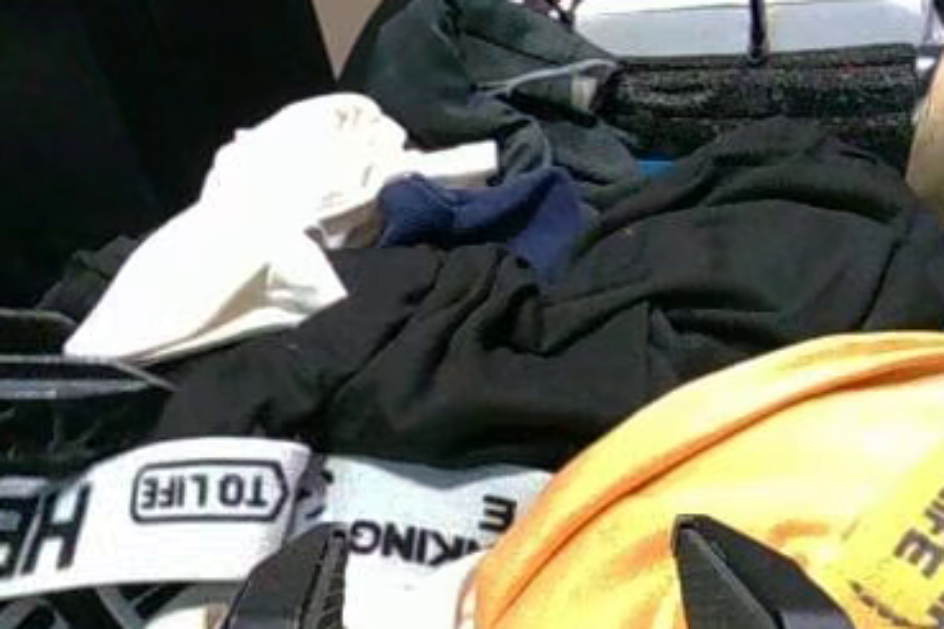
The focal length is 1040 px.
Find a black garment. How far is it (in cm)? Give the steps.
Location: (776, 239)
Endpoints: (201, 434), (923, 214)
Size in the image = sqrt((923 - 201)**2 + (434 - 214)**2) = 755 px
True size ~ 20.8 cm
Distance from the camera = focal length * true size / size in the image = 1040 * 20.8 / 755 = 28.7 cm
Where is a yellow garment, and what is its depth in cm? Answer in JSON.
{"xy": [896, 458], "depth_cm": 20.3}
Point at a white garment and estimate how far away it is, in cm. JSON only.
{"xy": [236, 267], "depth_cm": 29.9}
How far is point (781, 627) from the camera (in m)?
0.087
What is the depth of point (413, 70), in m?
0.383
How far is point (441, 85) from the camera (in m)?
0.379
